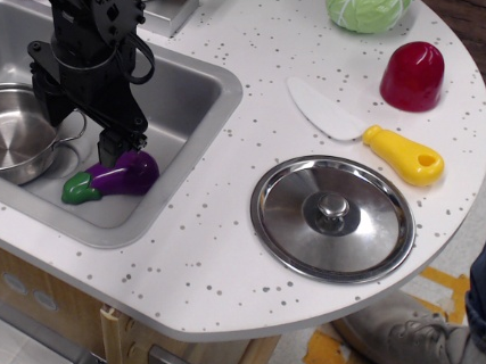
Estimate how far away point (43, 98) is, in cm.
48.0
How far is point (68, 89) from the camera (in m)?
0.448
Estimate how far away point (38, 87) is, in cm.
47.3
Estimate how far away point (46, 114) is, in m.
0.500
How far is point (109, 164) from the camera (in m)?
0.479
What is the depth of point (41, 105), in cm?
49.2
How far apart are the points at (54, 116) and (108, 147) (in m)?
0.066
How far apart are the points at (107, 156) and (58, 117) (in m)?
0.062
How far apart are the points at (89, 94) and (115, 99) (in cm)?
2.1
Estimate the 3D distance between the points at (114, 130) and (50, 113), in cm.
6.6
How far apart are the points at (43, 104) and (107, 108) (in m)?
0.063
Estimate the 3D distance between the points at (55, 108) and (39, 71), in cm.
3.5
